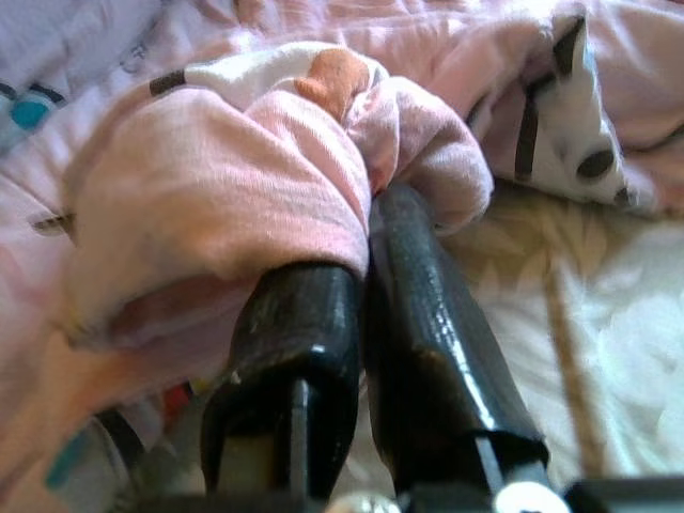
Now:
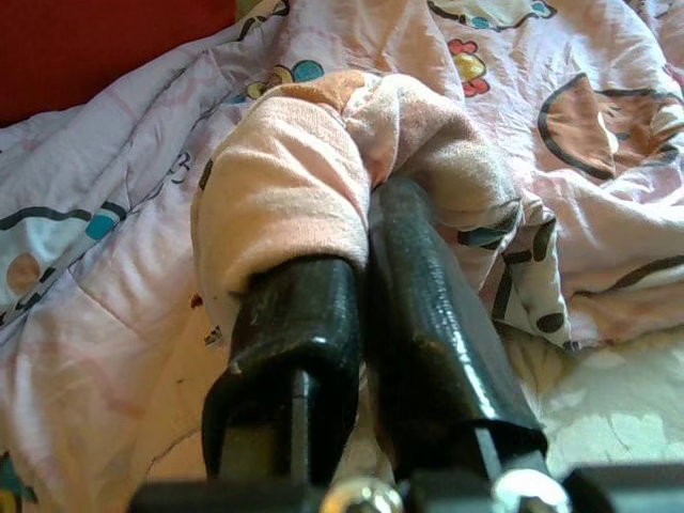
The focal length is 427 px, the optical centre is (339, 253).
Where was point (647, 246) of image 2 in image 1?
out of view
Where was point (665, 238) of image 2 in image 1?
out of view
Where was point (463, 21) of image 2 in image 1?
out of view
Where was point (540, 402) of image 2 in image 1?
[584, 284]
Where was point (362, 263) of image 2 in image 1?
moved
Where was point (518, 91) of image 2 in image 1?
out of view
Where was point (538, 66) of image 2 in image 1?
out of view
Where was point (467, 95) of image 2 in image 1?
out of view
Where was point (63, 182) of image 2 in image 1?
out of view
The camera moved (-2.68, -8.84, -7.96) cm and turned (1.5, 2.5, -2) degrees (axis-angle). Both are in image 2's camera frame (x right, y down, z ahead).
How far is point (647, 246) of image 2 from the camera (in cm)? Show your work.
Same point in image 1: out of view, so can't triangulate
Depth by eye ≈ 35.0 cm
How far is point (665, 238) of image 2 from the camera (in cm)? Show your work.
Same point in image 1: out of view, so can't triangulate
Depth by eye ≈ 35.0 cm
